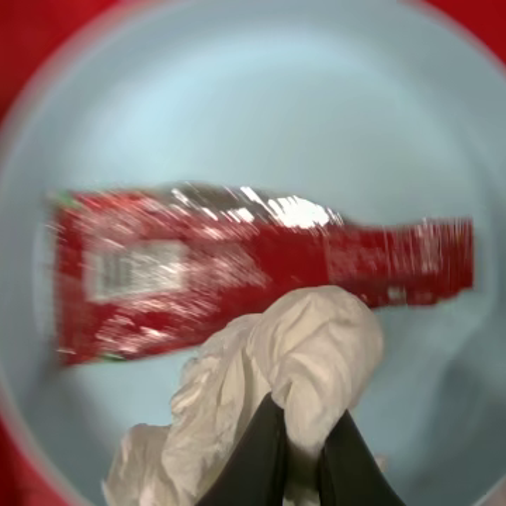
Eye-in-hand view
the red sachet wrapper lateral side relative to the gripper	Left.
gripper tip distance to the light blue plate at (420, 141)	4 inches.
